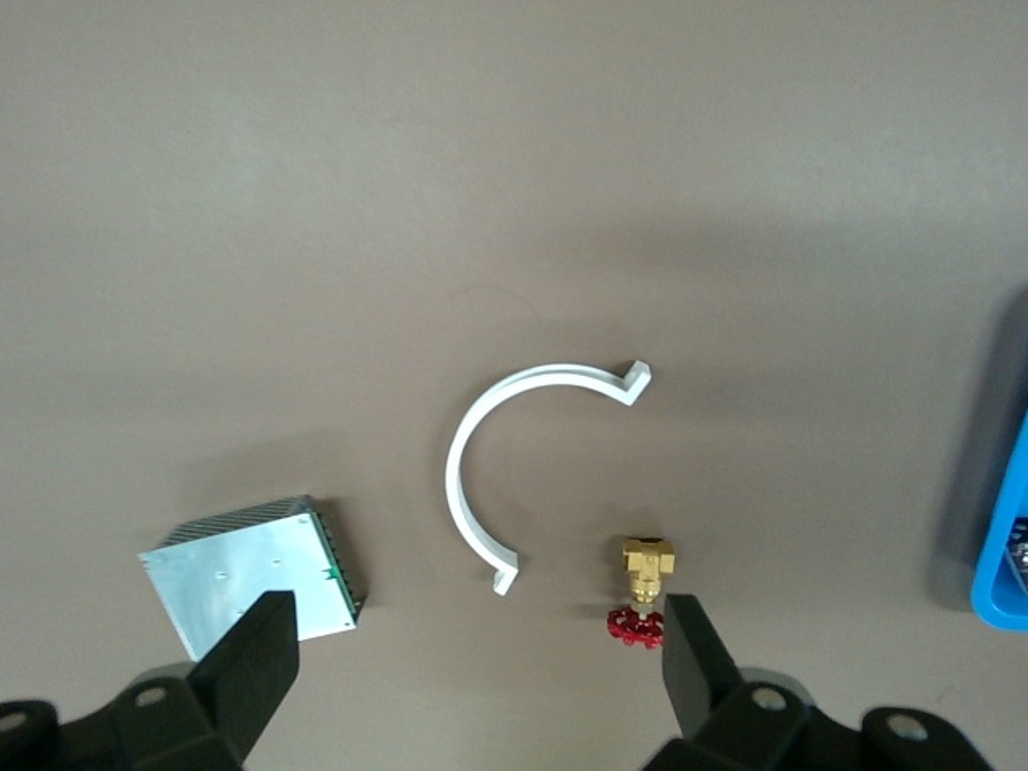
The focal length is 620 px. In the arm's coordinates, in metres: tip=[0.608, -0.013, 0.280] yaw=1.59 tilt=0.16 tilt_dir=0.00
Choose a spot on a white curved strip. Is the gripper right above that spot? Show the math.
White curved strip: pixel (601, 381)
Going straight down, the gripper lands at: (504, 389)
Error right in the image ≈ 0.065 m
Error up in the image ≈ 0.004 m
Image right, in the arm's axes = (cos(yaw), sin(yaw)) = (cos(1.59), sin(1.59)) = (-0.019, 1.000)
Image up, in the arm's axes = (-sin(yaw), cos(yaw)) = (-1.000, -0.019)
Move = error right · image right + error up · image up = 0.065 · (-0.019, 1.000) + 0.004 · (-1.000, -0.019) = (-0.005, 0.065) m
Goal = tip + move = (0.608, -0.013) + (-0.005, 0.065) = (0.603, 0.052) m
Distance to move = √((-0.005)² + 0.065²) = 0.065 m
Lined up (within 0.02 m)? 0.065 ≥ 0.02, so no
